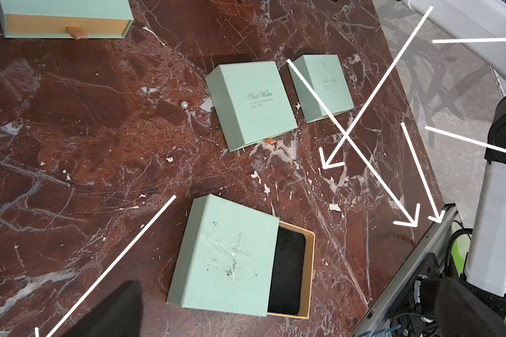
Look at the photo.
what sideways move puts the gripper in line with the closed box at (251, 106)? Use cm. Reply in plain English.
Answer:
Close to 4.3 cm to the left.
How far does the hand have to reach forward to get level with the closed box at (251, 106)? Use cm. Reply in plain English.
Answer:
26.2 cm forward.
